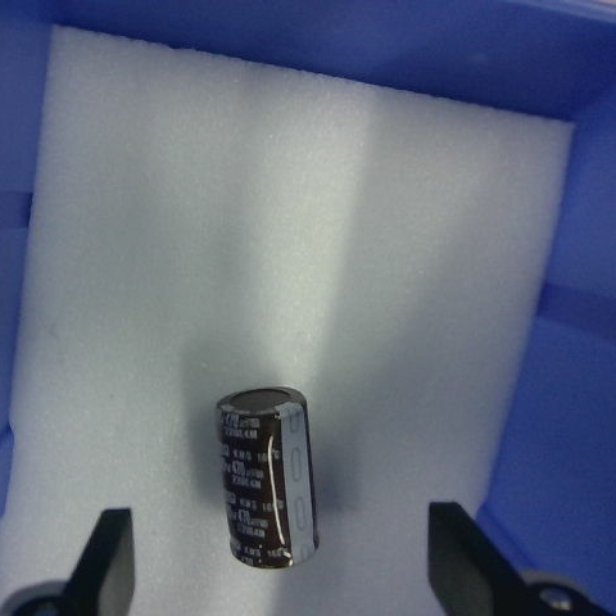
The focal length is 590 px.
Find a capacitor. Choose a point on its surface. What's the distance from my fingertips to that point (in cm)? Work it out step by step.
Where the fingertips would meet: pixel (278, 527), depth ~ 16.0 cm
Capacitor: pixel (261, 422), depth ~ 19.7 cm
Ahead = object depth - fingertip depth = 19.7 - 16.0 = 3.7 cm
Right of the fingertips ~ -0.3 cm
Down from the fingertips ~ -2.1 cm
Total distance = sqrt(ahead**2 + right**2 + down**2) = sqrt(3.7**2 + (-0.3)**2 + (-2.1)**2) = 4.3 cm
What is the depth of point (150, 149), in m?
0.208
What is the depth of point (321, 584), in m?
0.234
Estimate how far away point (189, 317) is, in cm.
21.7
